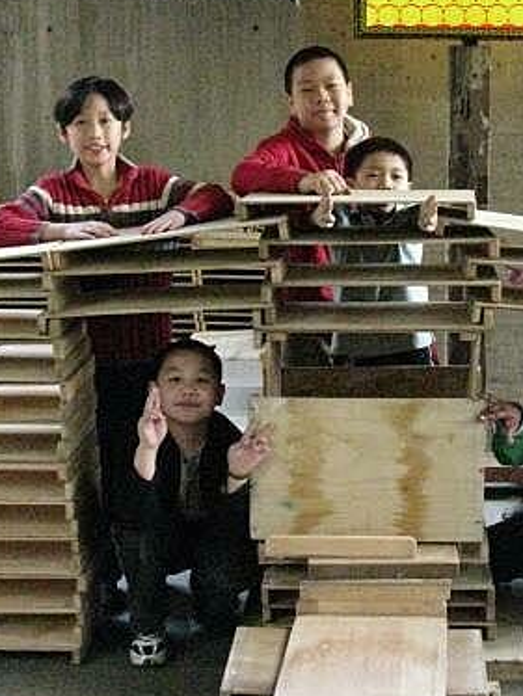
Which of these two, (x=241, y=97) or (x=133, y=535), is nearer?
(x=133, y=535)

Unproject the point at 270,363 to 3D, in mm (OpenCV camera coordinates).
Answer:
(35, 57, 5285)

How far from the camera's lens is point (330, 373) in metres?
5.57

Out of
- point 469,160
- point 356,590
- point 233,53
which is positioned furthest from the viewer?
point 233,53

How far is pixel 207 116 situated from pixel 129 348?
6773 millimetres

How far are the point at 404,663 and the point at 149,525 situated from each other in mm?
1312

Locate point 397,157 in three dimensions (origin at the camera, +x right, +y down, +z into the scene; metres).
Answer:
(0.49, -0.69, 5.26)

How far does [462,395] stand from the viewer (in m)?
5.51

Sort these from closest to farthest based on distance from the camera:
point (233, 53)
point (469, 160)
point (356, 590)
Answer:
point (356, 590) < point (469, 160) < point (233, 53)

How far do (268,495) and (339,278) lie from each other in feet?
2.69

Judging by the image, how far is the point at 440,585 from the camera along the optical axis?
5.04 metres

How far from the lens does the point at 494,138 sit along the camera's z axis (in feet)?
30.1

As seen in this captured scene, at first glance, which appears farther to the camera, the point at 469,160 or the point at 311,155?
the point at 469,160

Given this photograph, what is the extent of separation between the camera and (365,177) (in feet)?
17.4

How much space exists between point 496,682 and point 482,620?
517 millimetres

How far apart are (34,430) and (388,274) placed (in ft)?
4.81

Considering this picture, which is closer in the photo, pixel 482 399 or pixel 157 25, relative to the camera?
pixel 482 399

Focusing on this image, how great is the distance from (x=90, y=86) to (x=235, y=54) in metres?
6.84

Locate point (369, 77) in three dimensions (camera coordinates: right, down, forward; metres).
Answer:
(0.69, -1.72, 9.32)

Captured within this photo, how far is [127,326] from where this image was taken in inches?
226

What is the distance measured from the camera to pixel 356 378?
557 centimetres

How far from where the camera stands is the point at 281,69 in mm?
12038

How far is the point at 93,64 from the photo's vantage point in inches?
493
